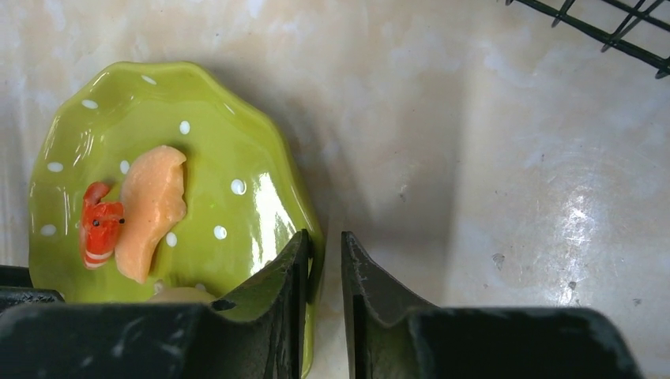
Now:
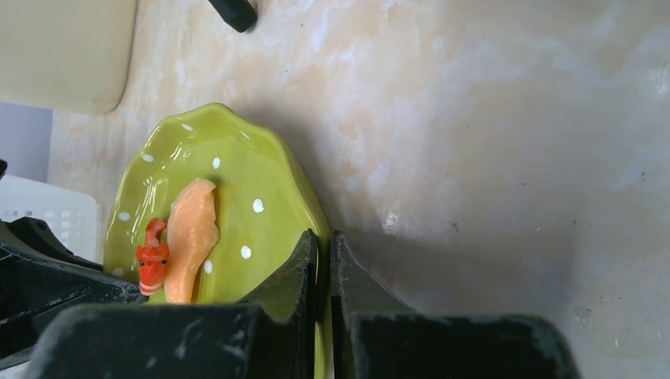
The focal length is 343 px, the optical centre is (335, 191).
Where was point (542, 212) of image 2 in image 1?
[473, 184]
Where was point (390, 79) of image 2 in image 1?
[339, 57]
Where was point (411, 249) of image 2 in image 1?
[362, 218]
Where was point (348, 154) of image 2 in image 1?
[295, 129]
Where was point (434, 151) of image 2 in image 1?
[383, 131]
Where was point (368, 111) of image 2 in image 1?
[316, 88]
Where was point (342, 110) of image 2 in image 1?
[287, 84]
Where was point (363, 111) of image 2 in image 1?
[311, 87]
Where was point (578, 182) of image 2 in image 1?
[500, 161]
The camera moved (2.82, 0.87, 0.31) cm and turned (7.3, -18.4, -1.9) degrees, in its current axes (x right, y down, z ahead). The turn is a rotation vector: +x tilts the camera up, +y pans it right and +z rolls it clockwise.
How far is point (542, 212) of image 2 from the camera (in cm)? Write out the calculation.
In image 1: (473, 184)
Lens distortion: small
With the camera's turn undone = (473, 184) rotated by (-7.3, 18.4, 1.9) degrees = (627, 239)
Parallax in x = 627 − 542 = 85 px
Pixels from centre = 627 − 335 = 292 px
Depth = (focal length × move right − pixels from centre × move ahead) / parallax = (343 × 2.82 − 292 × 0.31) / 85 = (967.26 − 90.52) / 85 = 876.74 / 85 = 10.3 cm
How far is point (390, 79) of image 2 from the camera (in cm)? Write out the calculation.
In image 1: (339, 57)
Lens distortion: small
With the camera's turn undone = (339, 57) rotated by (-7.3, 18.4, 1.9) degrees = (455, 101)
Parallax in x = 455 − 390 = 65 px
Pixels from centre = 455 − 335 = 120 px
Depth = (focal length × move right − pixels from centre × move ahead) / parallax = (343 × 2.82 − 120 × 0.31) / 65 = (967.26 − 37.2) / 65 = 930.06 / 65 = 14.3 cm
